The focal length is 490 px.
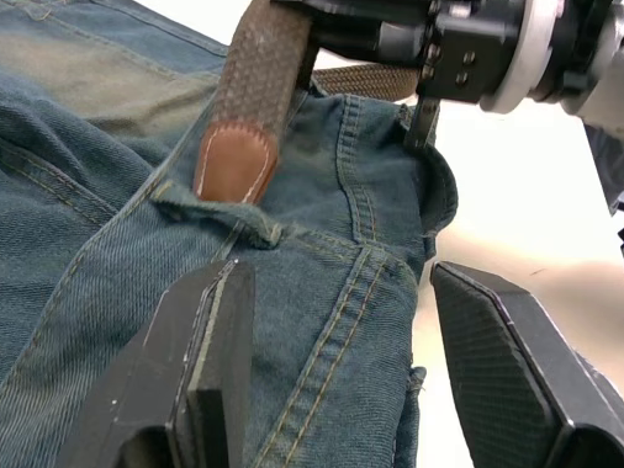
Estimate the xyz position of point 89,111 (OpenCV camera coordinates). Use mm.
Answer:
(-122, -67, 269)

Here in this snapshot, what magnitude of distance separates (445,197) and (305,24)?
0.350 feet

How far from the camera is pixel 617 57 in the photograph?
7.80 inches

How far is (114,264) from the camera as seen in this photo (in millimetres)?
156

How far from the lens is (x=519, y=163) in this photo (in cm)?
35.9

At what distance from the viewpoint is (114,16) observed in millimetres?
398

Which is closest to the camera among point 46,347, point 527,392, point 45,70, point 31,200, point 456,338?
point 527,392

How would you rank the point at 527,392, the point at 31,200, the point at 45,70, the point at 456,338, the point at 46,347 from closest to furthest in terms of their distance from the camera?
the point at 527,392 < the point at 456,338 < the point at 46,347 < the point at 31,200 < the point at 45,70

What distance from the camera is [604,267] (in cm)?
27.8

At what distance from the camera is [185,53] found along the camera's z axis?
367 millimetres

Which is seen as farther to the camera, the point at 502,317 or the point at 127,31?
the point at 127,31

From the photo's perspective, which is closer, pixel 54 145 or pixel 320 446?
pixel 320 446

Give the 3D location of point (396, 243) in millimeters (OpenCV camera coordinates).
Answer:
(38, 4, 218)

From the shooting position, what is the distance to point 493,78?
8.12 inches

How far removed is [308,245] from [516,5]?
0.126 meters

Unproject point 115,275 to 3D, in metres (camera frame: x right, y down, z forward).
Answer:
(-0.062, 0.013, 0.153)

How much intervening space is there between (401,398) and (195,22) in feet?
1.270

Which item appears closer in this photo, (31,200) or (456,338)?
(456,338)

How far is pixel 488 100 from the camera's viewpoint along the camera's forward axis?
21.5 centimetres

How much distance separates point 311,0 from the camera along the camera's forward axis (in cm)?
21.2

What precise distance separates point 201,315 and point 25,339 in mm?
109

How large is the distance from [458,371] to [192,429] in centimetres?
4.8

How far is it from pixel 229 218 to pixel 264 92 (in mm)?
60
